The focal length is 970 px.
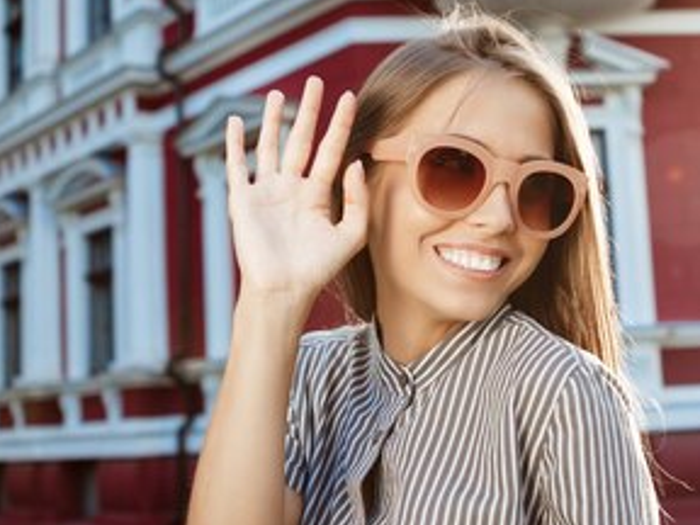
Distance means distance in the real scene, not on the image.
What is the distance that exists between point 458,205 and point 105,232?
11.6 meters

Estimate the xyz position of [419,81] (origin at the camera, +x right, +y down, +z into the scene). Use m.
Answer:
(0.09, -0.22, 1.21)

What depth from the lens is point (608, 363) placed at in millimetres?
1254

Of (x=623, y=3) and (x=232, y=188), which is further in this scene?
(x=623, y=3)

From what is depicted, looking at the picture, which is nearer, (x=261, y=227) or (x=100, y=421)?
(x=261, y=227)

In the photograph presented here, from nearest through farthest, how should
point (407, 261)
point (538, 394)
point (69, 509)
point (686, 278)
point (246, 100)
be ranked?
point (538, 394) → point (407, 261) → point (686, 278) → point (246, 100) → point (69, 509)

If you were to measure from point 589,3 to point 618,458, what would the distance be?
7868 mm

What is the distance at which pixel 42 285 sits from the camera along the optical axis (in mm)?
12879

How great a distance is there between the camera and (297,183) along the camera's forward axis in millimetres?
1172

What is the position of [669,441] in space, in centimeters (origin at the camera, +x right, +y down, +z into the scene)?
(267, 149, 791)

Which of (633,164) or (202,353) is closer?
(633,164)

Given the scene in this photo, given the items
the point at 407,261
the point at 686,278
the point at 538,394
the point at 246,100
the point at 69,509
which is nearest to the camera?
the point at 538,394

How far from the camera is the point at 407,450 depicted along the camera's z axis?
3.53 feet

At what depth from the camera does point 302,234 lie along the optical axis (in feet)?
3.71

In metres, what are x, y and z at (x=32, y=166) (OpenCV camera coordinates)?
(-4.20, -1.27, 13.40)

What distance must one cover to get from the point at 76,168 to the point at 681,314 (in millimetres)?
7428

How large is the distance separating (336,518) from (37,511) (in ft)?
39.7

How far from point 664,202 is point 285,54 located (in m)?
3.88

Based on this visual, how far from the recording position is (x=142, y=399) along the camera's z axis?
1068 cm

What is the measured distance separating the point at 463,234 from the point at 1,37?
15147 millimetres

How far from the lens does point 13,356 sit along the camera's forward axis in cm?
1432

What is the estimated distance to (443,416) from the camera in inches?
42.5

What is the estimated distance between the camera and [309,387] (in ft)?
4.27
